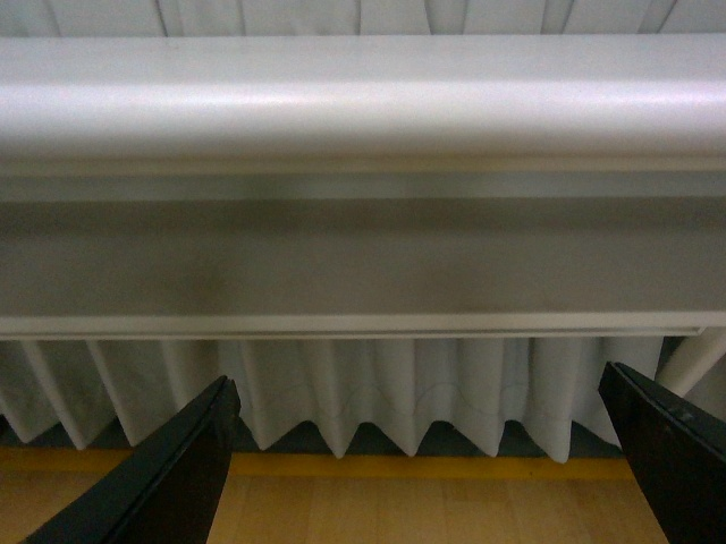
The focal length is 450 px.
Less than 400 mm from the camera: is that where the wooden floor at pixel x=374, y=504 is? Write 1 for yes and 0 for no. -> 0
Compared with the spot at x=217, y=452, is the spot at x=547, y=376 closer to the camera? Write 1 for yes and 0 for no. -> 0
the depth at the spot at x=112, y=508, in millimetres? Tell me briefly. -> 63 mm from the camera.
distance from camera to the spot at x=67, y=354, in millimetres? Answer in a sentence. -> The spot at x=67, y=354 sits about 818 mm away.
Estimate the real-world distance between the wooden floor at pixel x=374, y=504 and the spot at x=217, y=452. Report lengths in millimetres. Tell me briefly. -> Roughly 782 mm in a straight line.
